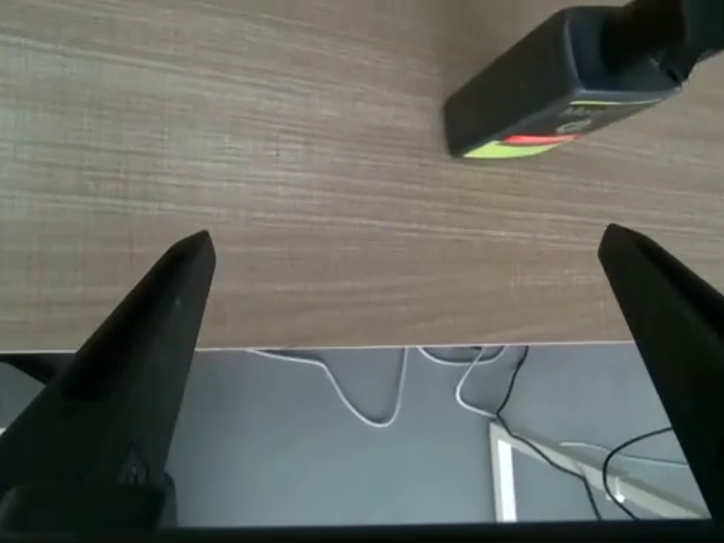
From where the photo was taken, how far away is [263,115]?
235 mm

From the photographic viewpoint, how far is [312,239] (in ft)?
0.784

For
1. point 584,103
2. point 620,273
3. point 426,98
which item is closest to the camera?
point 620,273

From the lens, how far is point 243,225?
0.228m

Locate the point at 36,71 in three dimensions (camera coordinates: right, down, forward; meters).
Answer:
(-0.134, -0.083, 0.204)

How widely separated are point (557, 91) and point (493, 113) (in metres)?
0.044

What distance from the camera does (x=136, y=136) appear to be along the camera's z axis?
215mm

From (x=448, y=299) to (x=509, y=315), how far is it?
0.041 meters

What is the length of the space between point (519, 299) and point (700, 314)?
19.5 cm

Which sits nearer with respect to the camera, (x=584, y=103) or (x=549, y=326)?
(x=584, y=103)

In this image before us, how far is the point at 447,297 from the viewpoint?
26.4 centimetres

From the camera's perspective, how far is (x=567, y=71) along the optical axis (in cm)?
18.1

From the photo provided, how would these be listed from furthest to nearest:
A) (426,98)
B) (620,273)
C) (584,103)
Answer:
(426,98) → (584,103) → (620,273)

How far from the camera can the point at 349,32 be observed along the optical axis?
25.5 centimetres

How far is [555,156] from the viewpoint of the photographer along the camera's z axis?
0.300 m

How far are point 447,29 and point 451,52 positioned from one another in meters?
0.013

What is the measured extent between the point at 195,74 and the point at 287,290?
107mm

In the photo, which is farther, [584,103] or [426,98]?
[426,98]

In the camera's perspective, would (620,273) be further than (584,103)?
No

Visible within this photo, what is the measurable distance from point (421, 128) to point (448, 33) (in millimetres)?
60

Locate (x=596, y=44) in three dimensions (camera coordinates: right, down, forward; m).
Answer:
(0.088, -0.085, 0.182)

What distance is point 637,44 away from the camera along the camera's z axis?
170 mm

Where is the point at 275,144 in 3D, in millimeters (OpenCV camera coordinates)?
(-41, -61, 236)
